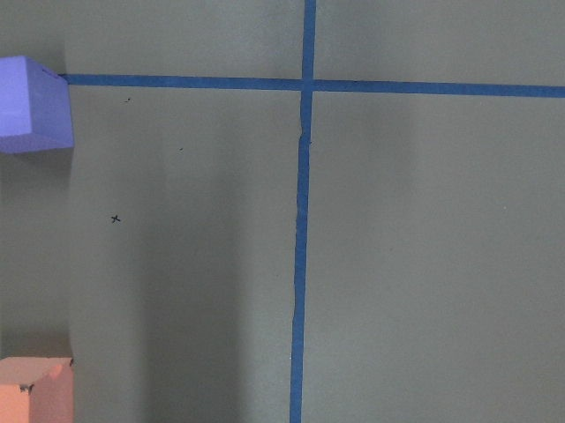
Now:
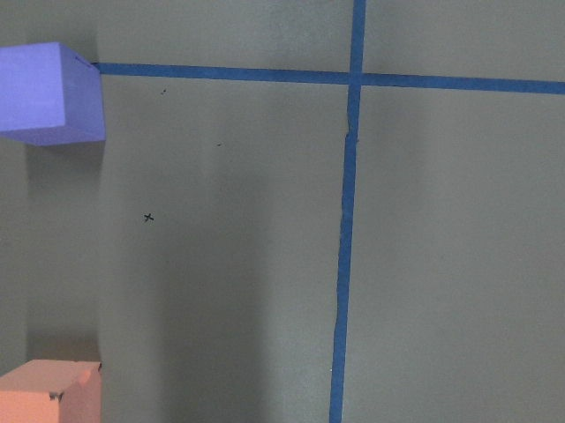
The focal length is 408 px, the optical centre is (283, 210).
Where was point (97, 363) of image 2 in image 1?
[69, 358]
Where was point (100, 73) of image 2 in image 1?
[68, 84]
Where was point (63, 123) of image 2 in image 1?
[29, 131]
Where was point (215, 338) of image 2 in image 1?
[181, 331]
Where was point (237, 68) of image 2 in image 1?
[196, 77]
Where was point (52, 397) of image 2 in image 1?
[22, 389]
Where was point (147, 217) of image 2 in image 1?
[114, 218]
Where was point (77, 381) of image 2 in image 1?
[48, 374]
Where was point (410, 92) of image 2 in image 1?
[358, 97]
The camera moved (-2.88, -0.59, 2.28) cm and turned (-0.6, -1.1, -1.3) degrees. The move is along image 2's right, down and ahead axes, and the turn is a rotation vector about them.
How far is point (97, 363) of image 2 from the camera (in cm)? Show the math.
In image 1: (69, 358)
Lens distortion: small
Corrected for the turn = (69, 358) rotated by (0.6, 1.1, 1.3) degrees = (76, 347)
Shift in x = 76 - 97 = -21 px
Pixels from centre = 76 - 283 = -207 px
Depth = (focal length * move right - pixels from centre * move ahead) / shift = (408 * (-2.88) - (-207) * 2.28) / (-21) = (-1175.04 - (-471.96)) / (-21) = -703.08 / (-21) = 33.5 cm
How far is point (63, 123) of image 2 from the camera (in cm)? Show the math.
In image 1: (29, 131)
Lens distortion: small
Corrected for the turn = (29, 131) rotated by (0.6, 1.1, 1.3) degrees = (41, 122)
Shift in x = 41 - 63 = -22 px
Pixels from centre = 41 - 283 = -242 px
Depth = (focal length * move right - pixels from centre * move ahead) / shift = (408 * (-2.88) - (-242) * 2.28) / (-22) = (-1175.04 - (-551.76)) / (-22) = -623.28 / (-22) = 28.3 cm
